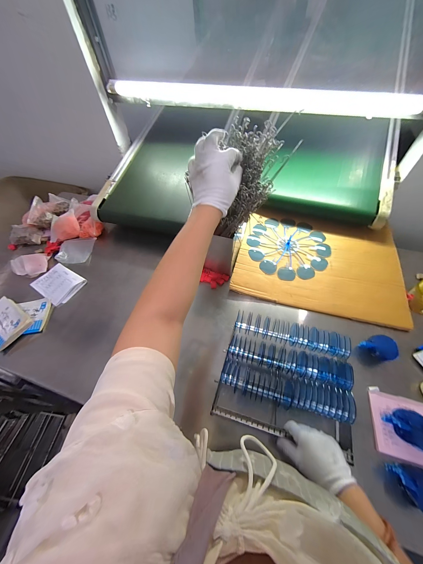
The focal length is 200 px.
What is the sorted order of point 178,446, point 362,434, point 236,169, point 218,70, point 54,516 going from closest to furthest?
point 54,516, point 178,446, point 236,169, point 362,434, point 218,70

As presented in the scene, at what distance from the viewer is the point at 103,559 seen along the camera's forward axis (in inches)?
4.73

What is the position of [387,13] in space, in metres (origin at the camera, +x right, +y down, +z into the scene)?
(1.085, -1.654, 1.235)

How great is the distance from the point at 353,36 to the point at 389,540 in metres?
2.285

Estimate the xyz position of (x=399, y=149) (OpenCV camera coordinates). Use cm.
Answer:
(79.1, -55.9, 84.5)

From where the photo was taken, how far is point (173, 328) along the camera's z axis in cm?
29.5

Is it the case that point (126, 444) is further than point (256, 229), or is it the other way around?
point (256, 229)

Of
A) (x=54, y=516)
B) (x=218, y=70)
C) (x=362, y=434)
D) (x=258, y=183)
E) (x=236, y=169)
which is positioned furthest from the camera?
(x=218, y=70)

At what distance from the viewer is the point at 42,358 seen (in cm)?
60.1

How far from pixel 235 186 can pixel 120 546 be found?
17.21 inches

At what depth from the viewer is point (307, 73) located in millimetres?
1206

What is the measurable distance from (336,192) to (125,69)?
45.60 inches

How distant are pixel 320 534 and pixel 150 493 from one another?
0.184 meters

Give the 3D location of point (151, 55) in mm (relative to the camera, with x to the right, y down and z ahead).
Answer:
(-318, -1208, 1069)

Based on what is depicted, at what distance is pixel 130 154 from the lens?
100.6 cm

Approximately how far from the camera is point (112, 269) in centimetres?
83.4

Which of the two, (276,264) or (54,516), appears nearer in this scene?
(54,516)

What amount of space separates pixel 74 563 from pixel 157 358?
0.140m

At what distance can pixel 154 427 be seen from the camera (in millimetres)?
183

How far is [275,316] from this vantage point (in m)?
0.674

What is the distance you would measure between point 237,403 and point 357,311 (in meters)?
0.481

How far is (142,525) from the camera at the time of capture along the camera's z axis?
13.6 cm
